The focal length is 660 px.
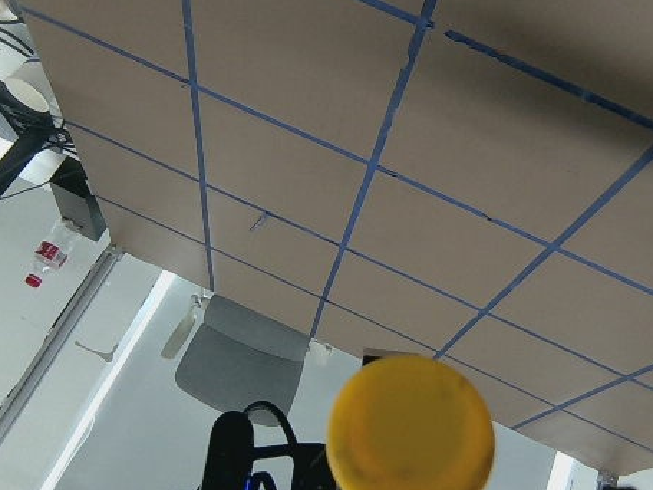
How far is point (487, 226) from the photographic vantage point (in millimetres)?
817

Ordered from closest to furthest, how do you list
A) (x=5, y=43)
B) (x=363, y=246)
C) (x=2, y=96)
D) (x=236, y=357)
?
(x=363, y=246) → (x=5, y=43) → (x=2, y=96) → (x=236, y=357)

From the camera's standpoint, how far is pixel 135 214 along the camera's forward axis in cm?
128.1

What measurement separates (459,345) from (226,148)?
54.4 cm

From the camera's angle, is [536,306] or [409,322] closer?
[536,306]

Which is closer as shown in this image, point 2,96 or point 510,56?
point 510,56

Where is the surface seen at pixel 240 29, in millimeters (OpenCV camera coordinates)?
(-90, -224, 701)

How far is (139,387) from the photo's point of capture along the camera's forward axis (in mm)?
2299

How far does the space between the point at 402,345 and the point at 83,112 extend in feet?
2.287

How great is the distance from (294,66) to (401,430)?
0.610m

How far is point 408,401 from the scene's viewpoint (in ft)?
0.507

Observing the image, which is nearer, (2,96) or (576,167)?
(576,167)

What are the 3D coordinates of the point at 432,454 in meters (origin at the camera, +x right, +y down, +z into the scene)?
(0.024, 0.048, 0.150)

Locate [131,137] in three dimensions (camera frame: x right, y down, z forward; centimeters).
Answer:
(-29.3, -16.1, 101.1)

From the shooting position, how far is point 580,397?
114.1 cm

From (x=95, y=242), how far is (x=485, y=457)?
1.500 metres

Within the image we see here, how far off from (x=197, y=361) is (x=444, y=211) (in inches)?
63.56

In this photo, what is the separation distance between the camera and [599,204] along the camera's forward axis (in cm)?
69.8

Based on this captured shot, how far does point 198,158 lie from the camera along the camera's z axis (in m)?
0.980

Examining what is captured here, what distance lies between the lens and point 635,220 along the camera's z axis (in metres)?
0.694

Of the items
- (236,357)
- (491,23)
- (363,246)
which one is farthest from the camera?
(236,357)

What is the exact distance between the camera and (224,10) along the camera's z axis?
27.04 inches

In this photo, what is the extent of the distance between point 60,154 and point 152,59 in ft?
1.895
